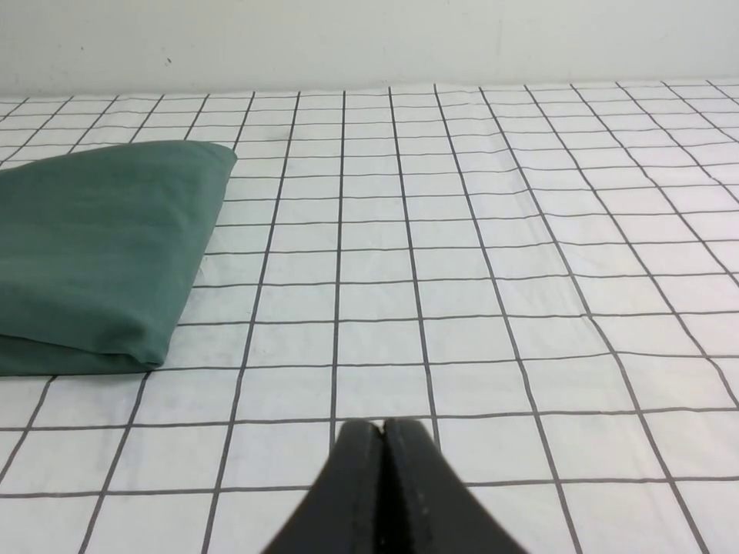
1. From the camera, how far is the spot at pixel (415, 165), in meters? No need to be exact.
roughly 0.58 meters
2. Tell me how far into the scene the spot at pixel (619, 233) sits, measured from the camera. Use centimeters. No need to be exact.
roughly 48 centimeters
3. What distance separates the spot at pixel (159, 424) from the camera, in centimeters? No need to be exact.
roughly 33 centimeters
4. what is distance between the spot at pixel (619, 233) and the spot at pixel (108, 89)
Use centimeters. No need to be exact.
roughly 55 centimeters
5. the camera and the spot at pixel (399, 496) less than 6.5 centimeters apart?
no
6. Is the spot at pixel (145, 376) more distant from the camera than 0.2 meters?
yes
